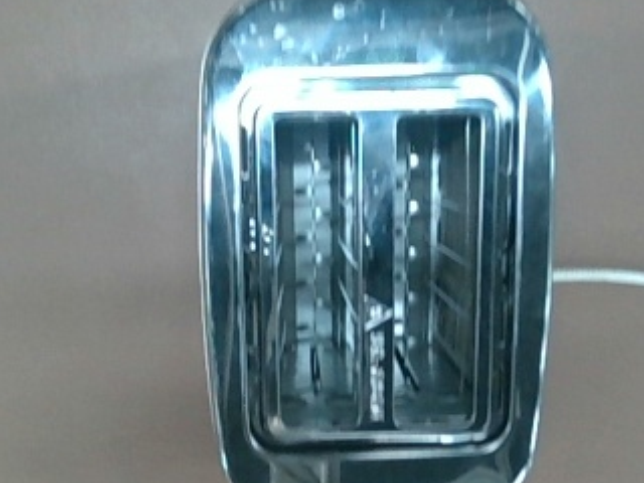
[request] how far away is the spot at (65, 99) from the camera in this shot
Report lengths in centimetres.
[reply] 51 centimetres
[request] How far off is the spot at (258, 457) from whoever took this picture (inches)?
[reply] 14 inches
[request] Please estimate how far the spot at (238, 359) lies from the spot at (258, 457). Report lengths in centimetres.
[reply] 5 centimetres
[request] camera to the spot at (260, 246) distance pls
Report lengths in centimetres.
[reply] 34 centimetres
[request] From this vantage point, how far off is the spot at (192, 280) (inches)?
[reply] 21 inches
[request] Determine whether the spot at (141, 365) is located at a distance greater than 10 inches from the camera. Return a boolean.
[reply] true
